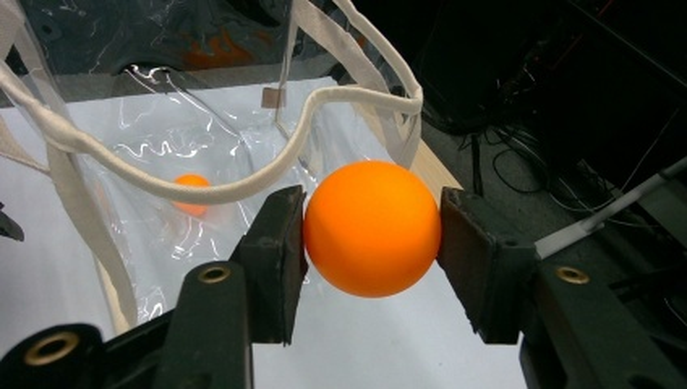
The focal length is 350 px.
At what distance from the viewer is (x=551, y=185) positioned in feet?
5.310

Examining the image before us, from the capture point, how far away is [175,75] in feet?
1.239

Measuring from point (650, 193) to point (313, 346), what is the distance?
1506 mm

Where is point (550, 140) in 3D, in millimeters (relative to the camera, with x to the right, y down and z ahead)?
(967, -250, 1632)

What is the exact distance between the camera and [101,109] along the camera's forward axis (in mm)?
385

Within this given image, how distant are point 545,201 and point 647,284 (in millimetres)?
577

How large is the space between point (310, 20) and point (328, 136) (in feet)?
0.586

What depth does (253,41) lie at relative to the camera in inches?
15.04

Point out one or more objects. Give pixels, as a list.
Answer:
- ball [370,227]

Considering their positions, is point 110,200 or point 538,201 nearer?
point 110,200

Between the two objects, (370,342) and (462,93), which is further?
(462,93)

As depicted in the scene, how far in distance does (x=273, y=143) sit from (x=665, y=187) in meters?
1.452

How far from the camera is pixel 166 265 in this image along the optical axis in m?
0.312

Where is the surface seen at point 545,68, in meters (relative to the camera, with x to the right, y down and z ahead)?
(0.976, -0.602, 1.685)

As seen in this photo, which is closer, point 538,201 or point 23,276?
point 23,276

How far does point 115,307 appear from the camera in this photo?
27.7 cm

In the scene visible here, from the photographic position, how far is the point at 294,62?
16.53 inches

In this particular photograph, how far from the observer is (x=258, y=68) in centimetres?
43.5
